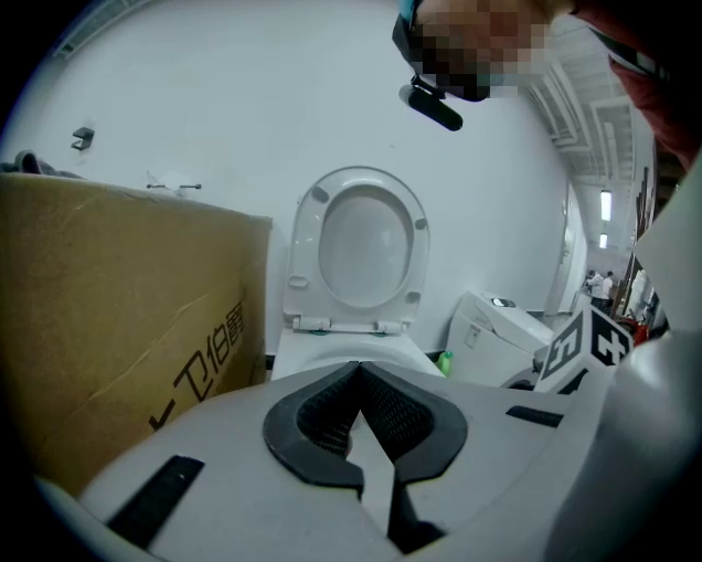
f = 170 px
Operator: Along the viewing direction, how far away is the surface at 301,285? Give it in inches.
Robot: 14.2 inches
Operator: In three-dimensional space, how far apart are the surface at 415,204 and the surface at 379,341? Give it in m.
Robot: 0.379 metres
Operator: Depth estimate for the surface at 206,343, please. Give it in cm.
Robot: 20.2 centimetres
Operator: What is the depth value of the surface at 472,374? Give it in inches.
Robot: 23.9 inches
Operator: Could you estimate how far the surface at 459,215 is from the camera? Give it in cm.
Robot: 70.3 centimetres
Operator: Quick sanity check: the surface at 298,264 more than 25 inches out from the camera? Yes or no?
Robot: no
